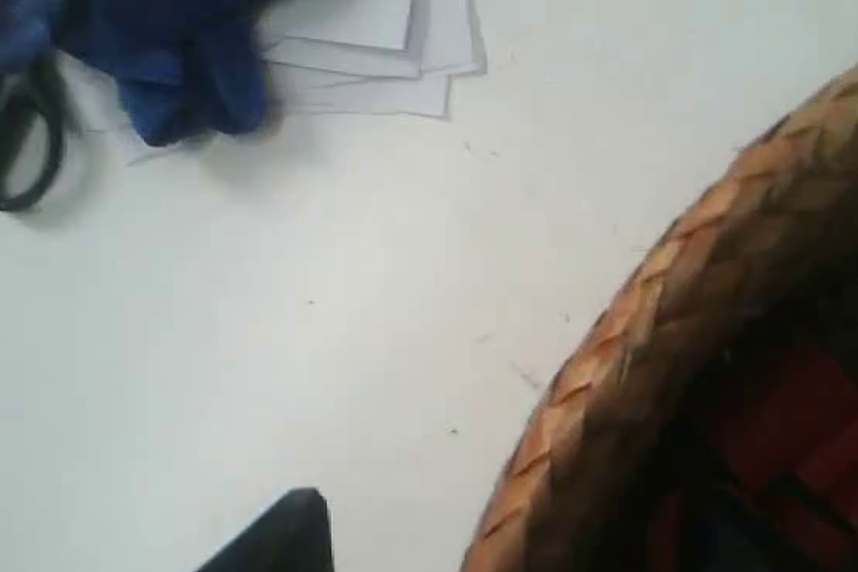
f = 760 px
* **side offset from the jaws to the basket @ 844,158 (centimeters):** right: 4.1
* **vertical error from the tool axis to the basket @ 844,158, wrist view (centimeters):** up: 5.9
